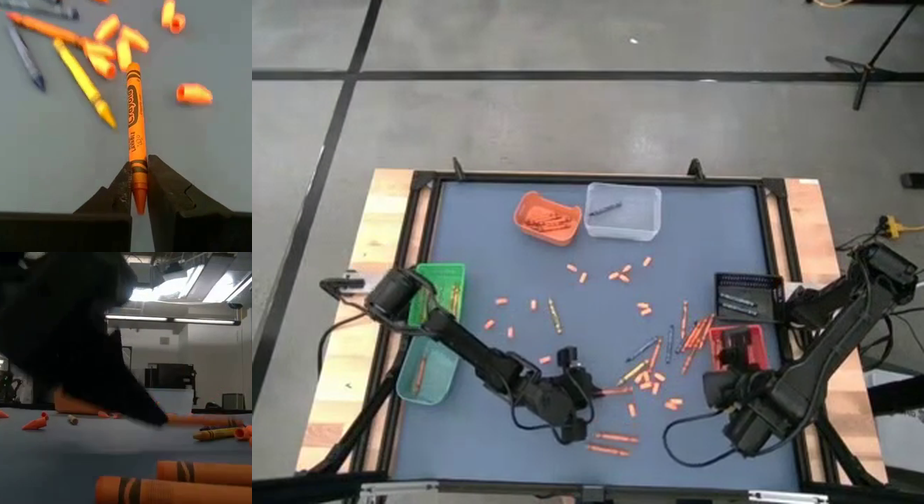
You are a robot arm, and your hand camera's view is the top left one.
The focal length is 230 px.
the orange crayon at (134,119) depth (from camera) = 114 millimetres
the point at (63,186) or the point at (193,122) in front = the point at (63,186)
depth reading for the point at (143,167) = 95 millimetres
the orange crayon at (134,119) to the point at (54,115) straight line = 64 millimetres
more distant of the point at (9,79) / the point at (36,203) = the point at (9,79)
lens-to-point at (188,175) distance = 133 millimetres
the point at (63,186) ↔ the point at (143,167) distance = 53 millimetres
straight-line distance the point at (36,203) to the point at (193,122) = 109 millimetres
